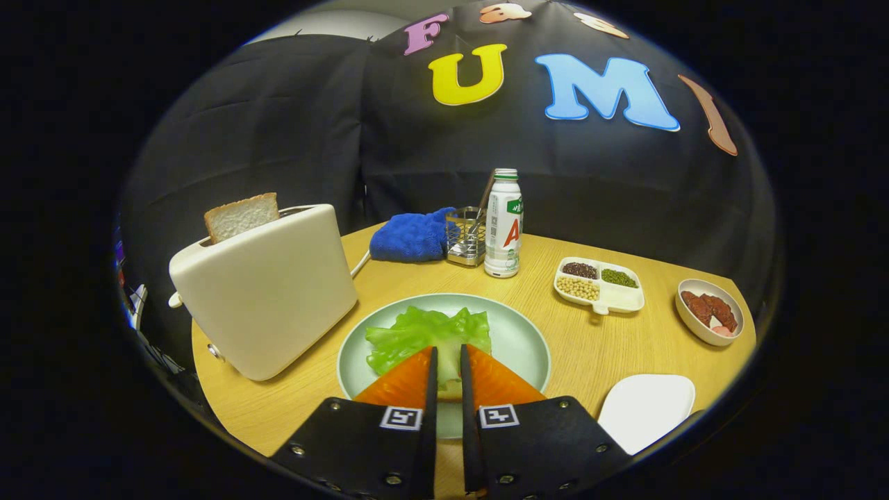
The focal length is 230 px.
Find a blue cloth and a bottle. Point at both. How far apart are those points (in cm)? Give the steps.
Blue cloth: pixel (410, 237), depth ≈ 44.8 cm
Bottle: pixel (503, 226), depth ≈ 34.3 cm
Difference in the image plane ≈ 16.4 cm
Depth difference = 44.8 − 34.3 = 10.5 cm
Straight-line distance = √(difference in the image plane² + depth difference²) = √(16.4² + 10.5²) = 19.5 cm
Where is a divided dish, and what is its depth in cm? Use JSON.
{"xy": [611, 295], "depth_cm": 27.9}
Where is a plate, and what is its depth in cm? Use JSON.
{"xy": [517, 333], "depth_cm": 24.1}
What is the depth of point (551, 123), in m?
0.409
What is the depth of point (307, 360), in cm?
20.7
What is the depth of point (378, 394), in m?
0.083
